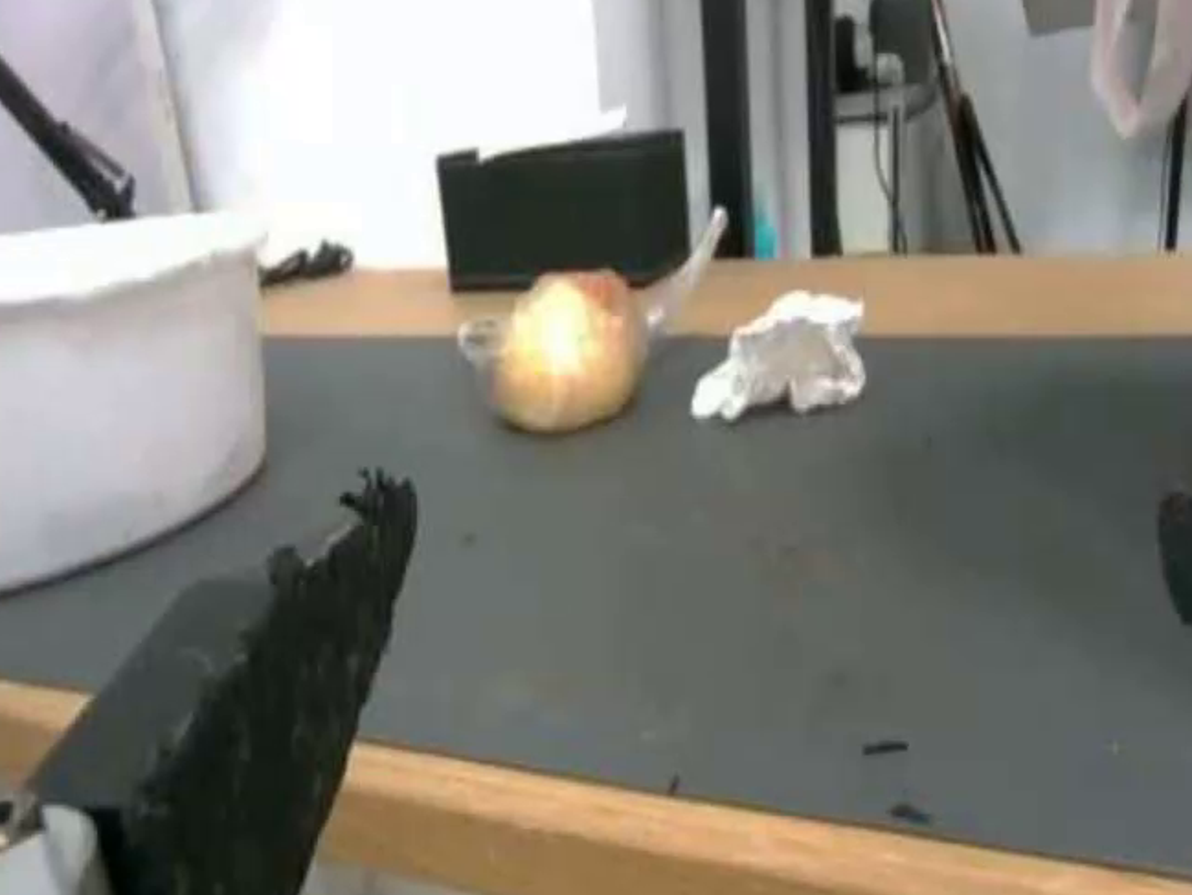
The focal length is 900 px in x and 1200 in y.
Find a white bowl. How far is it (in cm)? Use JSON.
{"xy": [50, 403], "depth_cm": 34.9}
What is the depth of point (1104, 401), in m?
0.460
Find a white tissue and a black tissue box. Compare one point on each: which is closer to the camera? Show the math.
White tissue: pixel (790, 351), depth ~ 47.2 cm
Black tissue box: pixel (583, 204), depth ~ 83.6 cm
Depths: 47.2 < 83.6
Answer: white tissue
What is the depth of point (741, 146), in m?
1.052
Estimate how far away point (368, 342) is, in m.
0.695
